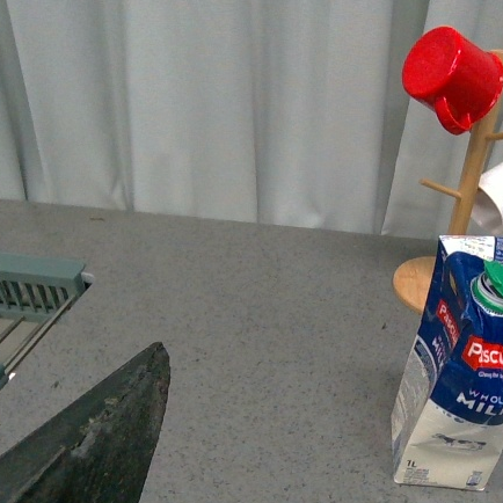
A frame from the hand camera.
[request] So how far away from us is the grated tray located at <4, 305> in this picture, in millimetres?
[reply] 612 mm
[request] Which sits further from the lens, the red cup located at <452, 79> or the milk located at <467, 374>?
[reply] the red cup
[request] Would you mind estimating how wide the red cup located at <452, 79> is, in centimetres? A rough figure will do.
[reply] 9 cm
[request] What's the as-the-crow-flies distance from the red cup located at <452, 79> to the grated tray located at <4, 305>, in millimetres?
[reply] 612 mm
